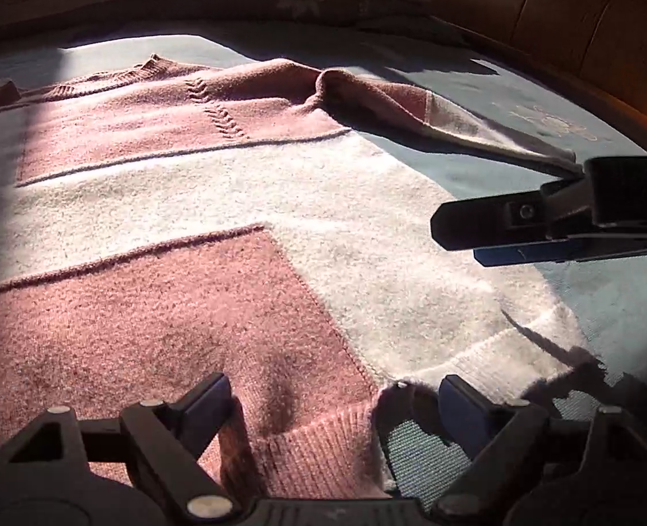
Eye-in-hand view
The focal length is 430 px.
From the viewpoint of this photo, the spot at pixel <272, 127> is 14.6 in away.
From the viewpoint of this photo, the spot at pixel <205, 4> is 33.6 in away.
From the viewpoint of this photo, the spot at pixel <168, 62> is 18.3 in away.
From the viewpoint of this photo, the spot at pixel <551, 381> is 7.7 in away.
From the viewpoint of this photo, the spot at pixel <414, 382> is 7.0 in away.
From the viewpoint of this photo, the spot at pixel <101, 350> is 6.3 in away.
